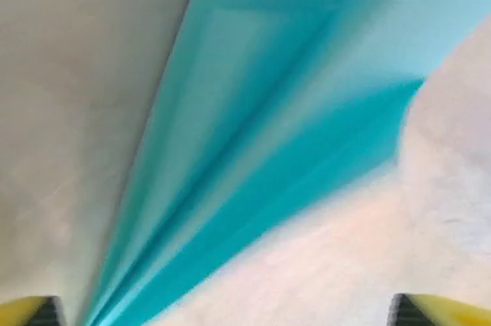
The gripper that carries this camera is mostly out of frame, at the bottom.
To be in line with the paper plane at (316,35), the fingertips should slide 2.0 cm to the right.
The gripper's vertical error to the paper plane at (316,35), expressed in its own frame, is 4.1 cm up.
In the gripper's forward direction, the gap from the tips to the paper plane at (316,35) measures 4.2 cm.
